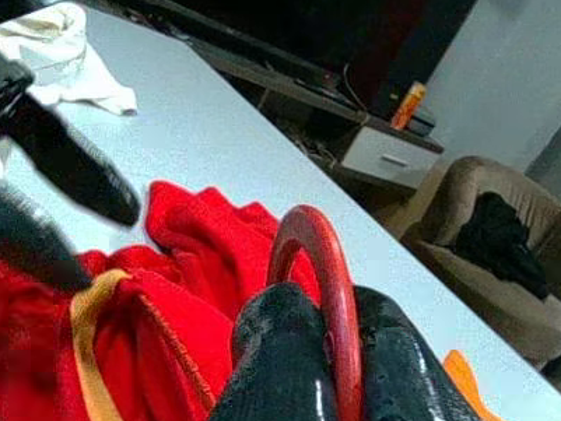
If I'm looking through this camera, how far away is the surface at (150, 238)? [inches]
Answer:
21 inches
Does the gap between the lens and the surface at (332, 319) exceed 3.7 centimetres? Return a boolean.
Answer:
true
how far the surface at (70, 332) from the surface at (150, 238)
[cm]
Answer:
28 centimetres
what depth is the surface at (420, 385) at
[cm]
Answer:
6 centimetres
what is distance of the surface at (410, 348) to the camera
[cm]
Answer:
7 centimetres
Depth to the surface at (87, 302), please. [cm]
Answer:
26 centimetres
